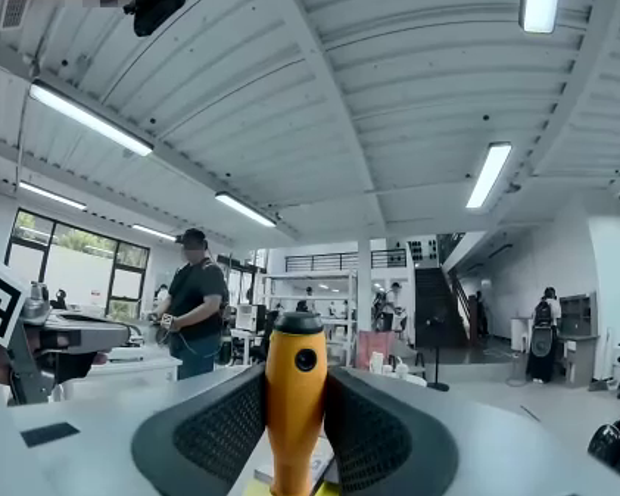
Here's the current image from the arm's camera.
> Which is closer to the camera if you compare point (183,303) and point (100,205)?
point (183,303)
> What is the depth value of point (133,127) in feet? Leave out the unit.
6.2
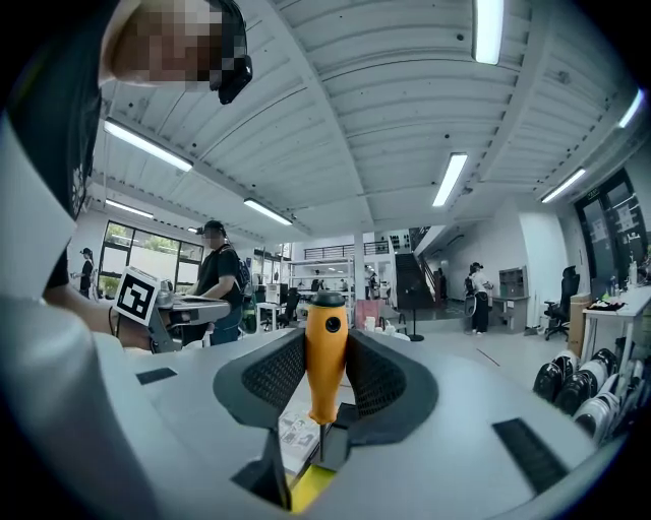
> Which is closer to the camera if you compare point (306,231) and point (274,160)?
point (274,160)
> What is the depth value of point (442,218) in feet? Leave out the unit.
10.9
